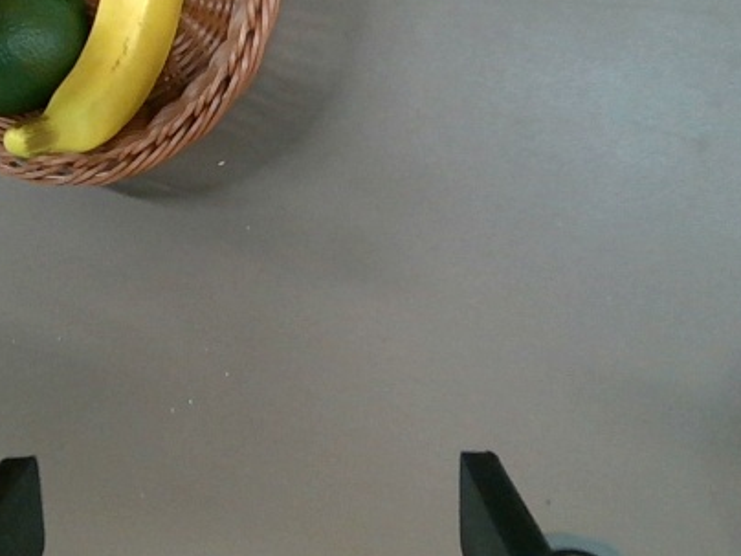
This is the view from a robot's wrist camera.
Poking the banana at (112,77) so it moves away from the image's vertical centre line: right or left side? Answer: Right.
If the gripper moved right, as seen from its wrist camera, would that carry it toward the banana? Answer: No.
